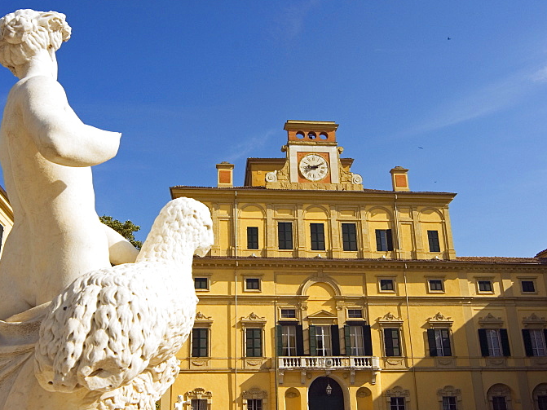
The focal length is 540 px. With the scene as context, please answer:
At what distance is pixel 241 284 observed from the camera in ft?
87.9

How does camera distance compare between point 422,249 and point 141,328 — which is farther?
point 422,249

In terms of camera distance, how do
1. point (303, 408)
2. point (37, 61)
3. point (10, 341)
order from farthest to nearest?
point (303, 408)
point (37, 61)
point (10, 341)

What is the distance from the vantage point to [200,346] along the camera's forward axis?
25483 millimetres

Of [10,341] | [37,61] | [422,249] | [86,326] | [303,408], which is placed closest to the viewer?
[86,326]

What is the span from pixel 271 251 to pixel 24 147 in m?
26.1

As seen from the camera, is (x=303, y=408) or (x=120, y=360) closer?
(x=120, y=360)

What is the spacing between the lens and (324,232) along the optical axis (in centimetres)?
2889

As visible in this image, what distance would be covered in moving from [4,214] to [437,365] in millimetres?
21526

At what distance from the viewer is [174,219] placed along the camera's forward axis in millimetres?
2189

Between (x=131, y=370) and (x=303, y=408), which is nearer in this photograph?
(x=131, y=370)

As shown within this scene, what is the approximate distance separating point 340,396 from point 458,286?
28.1 feet

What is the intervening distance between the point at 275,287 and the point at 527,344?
43.5 ft

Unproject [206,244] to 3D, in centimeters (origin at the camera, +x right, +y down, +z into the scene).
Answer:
(-29, 17, 227)

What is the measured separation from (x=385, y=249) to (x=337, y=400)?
8.39 meters

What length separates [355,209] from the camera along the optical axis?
96.5 feet

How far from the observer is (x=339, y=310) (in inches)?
1055

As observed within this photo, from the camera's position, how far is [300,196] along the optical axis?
2906 centimetres

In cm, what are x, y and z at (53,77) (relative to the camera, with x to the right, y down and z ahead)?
(-96, -55, 233)

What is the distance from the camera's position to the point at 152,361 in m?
1.86

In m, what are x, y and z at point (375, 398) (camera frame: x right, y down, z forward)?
(4.80, 9.17, 25.18)

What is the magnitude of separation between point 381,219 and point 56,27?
27.9 m

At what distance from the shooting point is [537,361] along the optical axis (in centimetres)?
2749
